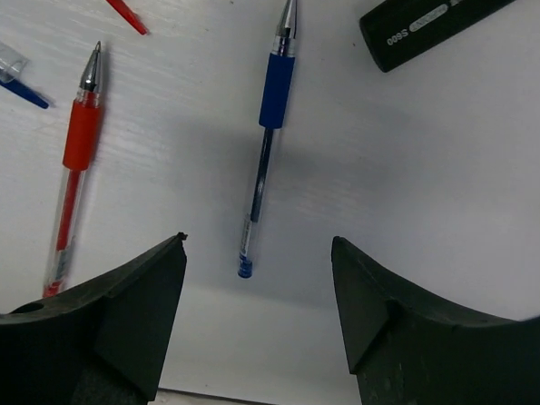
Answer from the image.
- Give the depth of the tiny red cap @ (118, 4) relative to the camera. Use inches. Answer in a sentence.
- The tiny red cap @ (118, 4) appears at a camera distance of 5.1in.
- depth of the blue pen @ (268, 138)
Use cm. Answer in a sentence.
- The range from the camera to the blue pen @ (268, 138) is 15.8cm.
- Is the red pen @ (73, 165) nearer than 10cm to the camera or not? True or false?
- false
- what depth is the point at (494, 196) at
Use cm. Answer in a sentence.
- In this image, the depth of the point at (494, 196) is roughly 18.5cm.
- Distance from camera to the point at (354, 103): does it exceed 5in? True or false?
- true
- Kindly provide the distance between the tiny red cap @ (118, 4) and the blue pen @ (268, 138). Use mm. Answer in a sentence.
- distance from the tiny red cap @ (118, 4) to the blue pen @ (268, 138) is roughly 76mm
